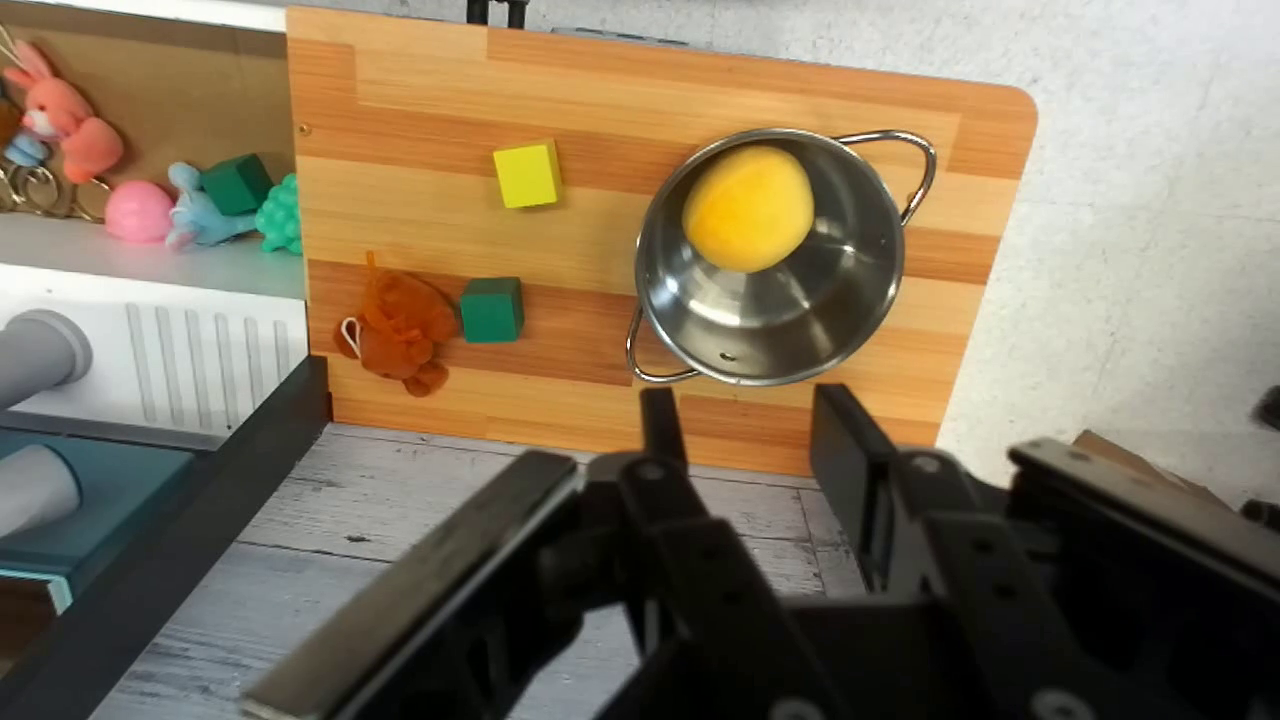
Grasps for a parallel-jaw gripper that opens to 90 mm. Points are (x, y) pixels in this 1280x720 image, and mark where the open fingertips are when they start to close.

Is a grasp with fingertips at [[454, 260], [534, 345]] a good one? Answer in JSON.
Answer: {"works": true}

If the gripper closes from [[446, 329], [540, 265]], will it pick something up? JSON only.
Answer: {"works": false, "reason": "blocked"}

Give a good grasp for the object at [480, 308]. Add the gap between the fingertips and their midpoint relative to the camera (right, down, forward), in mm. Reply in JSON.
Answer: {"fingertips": [[451, 285], [542, 320]], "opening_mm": 56, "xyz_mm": [-83, -33, 432]}

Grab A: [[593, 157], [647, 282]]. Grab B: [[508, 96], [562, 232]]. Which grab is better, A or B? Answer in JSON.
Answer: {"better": "B", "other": "misses"}

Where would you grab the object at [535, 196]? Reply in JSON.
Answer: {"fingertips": [[487, 174], [579, 161]]}

